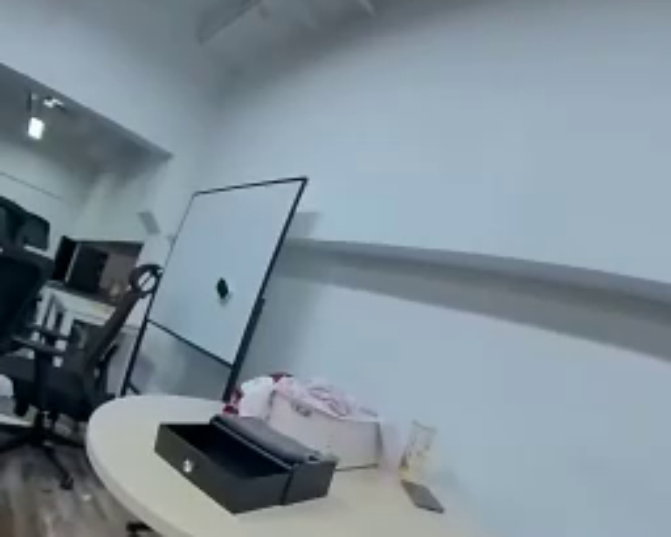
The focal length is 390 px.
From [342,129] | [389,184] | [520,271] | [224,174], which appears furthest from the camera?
[224,174]

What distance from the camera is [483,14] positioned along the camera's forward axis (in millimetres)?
1700

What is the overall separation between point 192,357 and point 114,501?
1.026 meters

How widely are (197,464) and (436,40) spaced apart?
2.026m

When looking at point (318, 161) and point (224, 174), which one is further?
point (224, 174)

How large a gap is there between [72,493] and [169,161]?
2.628m

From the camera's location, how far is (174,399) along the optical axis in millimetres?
1062

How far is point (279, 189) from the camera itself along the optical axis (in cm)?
187.7

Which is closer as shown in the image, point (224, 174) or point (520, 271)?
point (520, 271)

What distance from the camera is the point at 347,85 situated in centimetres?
217.6

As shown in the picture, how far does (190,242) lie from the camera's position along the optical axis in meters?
2.341

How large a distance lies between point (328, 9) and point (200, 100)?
4.601 feet

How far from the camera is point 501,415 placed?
3.464 feet

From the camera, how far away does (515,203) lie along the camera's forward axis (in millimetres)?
1186

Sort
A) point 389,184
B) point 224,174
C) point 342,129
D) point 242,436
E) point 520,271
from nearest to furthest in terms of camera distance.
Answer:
point 242,436
point 520,271
point 389,184
point 342,129
point 224,174

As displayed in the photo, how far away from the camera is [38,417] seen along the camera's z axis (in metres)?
1.650

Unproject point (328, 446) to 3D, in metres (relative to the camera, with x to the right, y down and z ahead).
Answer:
(-0.019, 0.410, 0.849)

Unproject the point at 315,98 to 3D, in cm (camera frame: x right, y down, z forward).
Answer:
(-11.9, -100.6, 233.4)

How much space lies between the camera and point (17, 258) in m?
1.073

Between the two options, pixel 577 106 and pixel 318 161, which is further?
pixel 318 161

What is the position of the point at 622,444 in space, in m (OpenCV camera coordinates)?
(0.747, 0.423, 0.804)

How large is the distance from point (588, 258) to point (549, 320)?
0.232m

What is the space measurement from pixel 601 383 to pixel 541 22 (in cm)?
144.1
